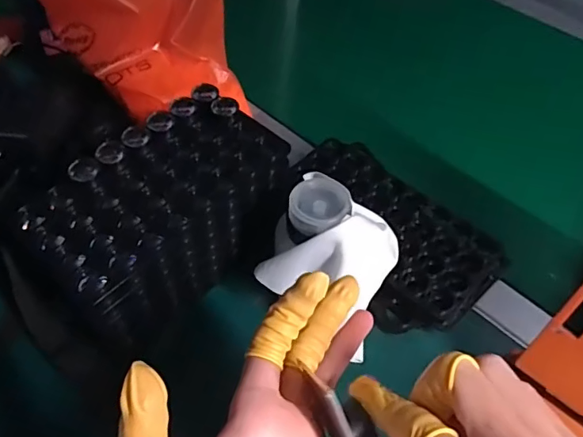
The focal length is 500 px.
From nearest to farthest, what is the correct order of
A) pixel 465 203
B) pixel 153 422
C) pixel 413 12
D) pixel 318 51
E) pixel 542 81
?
pixel 153 422
pixel 465 203
pixel 542 81
pixel 413 12
pixel 318 51

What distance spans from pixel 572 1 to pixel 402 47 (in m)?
0.239

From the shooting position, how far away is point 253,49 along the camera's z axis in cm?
105.6

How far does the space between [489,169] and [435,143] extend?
0.313 ft

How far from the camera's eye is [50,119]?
45.7 centimetres

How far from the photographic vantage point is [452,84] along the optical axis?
2.598ft

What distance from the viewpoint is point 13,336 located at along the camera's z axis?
40.1 centimetres

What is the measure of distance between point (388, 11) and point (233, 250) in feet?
1.972

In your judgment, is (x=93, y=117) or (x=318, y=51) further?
(x=318, y=51)

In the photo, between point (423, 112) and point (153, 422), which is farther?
point (423, 112)

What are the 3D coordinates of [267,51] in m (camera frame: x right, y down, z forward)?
(-0.053, -0.359, 1.072)

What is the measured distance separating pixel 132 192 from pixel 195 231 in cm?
5.3

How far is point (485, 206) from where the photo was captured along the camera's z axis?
1.856ft

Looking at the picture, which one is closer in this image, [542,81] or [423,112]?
[542,81]

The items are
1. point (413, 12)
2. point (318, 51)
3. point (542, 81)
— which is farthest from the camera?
point (318, 51)

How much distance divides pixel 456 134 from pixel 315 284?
0.644 m

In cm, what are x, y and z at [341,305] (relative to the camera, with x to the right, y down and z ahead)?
(2.6, 4.6, 26.3)

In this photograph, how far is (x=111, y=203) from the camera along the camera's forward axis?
0.344 metres

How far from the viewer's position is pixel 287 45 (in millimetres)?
1080

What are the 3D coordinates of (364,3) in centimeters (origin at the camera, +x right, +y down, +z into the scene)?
(12.7, -37.6, 88.3)

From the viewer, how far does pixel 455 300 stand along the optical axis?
418mm

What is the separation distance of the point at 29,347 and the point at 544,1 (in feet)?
2.567

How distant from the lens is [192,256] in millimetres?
383
